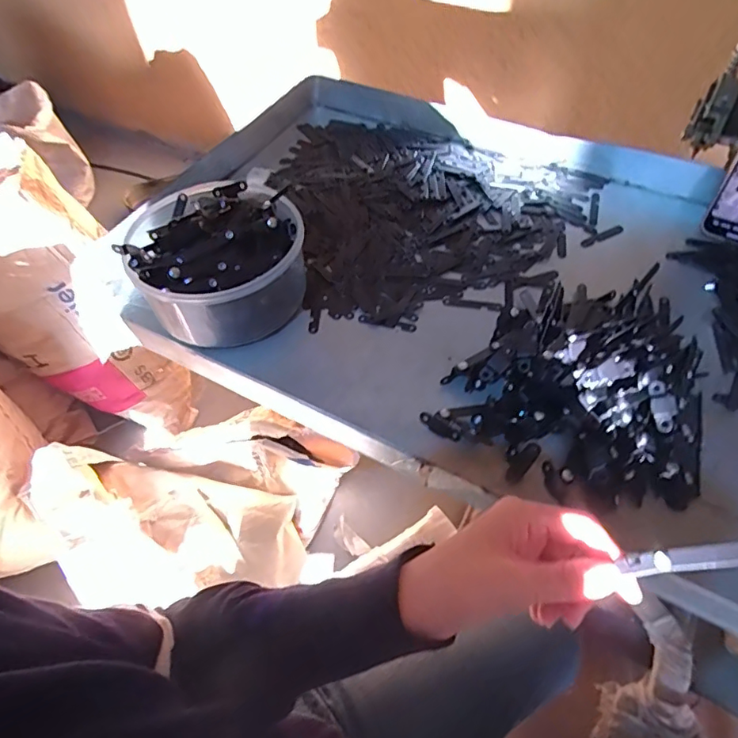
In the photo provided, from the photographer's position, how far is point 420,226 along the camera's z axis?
528 mm

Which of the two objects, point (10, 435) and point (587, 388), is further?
point (10, 435)

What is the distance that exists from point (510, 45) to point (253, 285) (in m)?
1.183

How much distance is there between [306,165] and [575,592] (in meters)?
0.527

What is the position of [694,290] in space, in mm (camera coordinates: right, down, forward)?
(292, -71, 466)

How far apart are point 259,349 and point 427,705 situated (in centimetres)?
36.6

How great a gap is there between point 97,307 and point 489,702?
1077 mm

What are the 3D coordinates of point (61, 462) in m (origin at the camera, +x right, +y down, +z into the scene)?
(-0.597, 0.182, 1.007)

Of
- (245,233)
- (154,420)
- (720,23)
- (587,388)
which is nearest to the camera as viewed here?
(587,388)

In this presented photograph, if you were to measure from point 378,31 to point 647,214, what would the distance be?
114.2cm

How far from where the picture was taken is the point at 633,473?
0.353 metres

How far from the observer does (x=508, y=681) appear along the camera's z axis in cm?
52.2

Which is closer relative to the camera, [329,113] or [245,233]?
[245,233]

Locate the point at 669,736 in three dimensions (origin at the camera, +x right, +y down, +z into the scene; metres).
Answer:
(0.476, 0.581, 0.822)

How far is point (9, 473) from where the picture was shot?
1.012 meters

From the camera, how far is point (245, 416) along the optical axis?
104.2cm

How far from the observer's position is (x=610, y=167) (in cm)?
56.3

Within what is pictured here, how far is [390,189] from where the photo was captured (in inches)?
22.38

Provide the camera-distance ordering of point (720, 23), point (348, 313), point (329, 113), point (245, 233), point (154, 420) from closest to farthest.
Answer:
point (245, 233) → point (348, 313) → point (329, 113) → point (720, 23) → point (154, 420)

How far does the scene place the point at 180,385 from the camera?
136.0cm

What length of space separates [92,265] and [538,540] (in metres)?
1.113

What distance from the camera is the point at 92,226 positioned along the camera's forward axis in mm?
1129

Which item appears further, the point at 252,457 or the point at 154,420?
the point at 154,420
